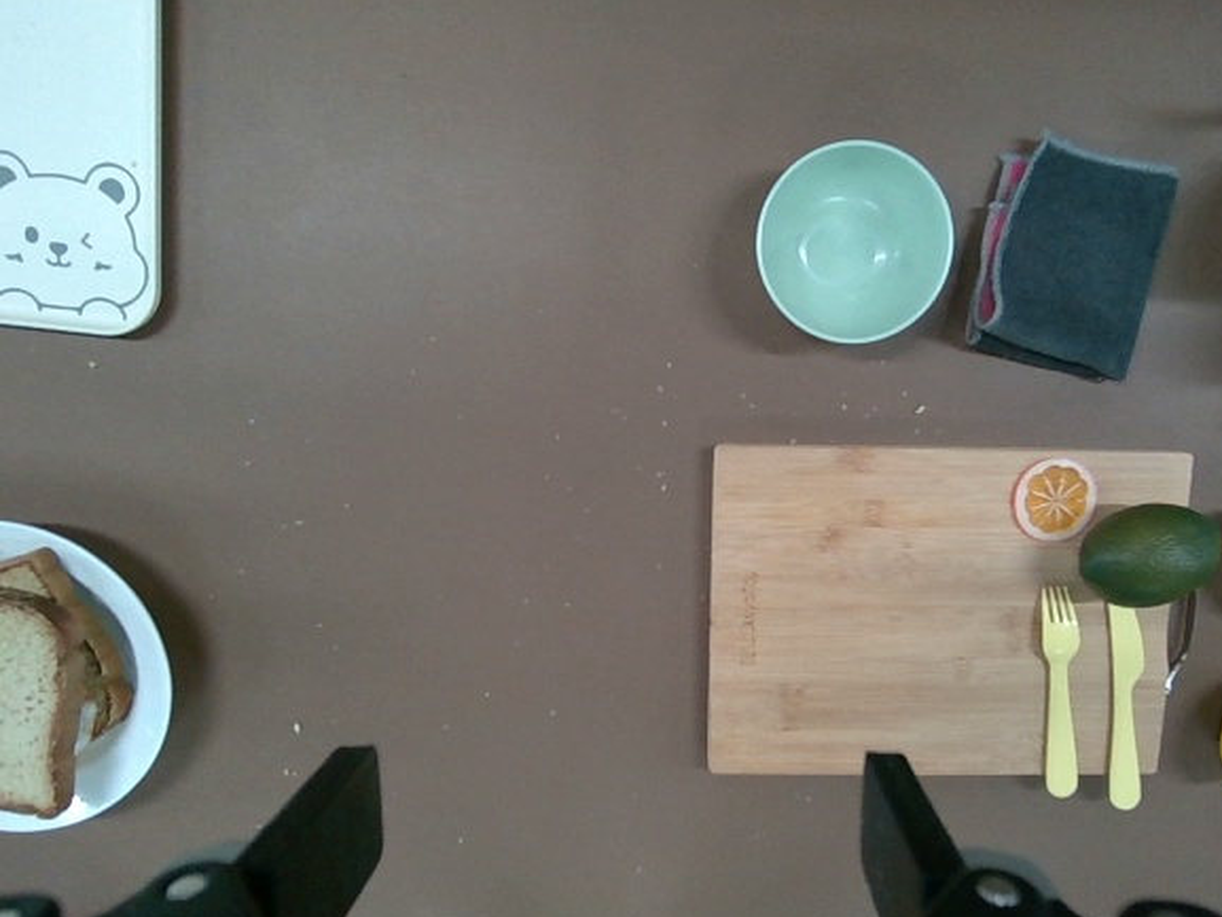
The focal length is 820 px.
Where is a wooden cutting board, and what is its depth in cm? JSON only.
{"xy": [877, 577], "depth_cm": 56.6}
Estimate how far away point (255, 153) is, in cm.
53.7
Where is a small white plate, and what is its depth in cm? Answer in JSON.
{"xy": [111, 765], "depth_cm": 57.3}
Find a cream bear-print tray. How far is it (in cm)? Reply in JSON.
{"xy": [77, 20], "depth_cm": 52.2}
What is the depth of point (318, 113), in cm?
53.4
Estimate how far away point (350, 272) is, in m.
0.549
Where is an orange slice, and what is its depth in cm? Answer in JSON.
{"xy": [1055, 490], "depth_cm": 55.3}
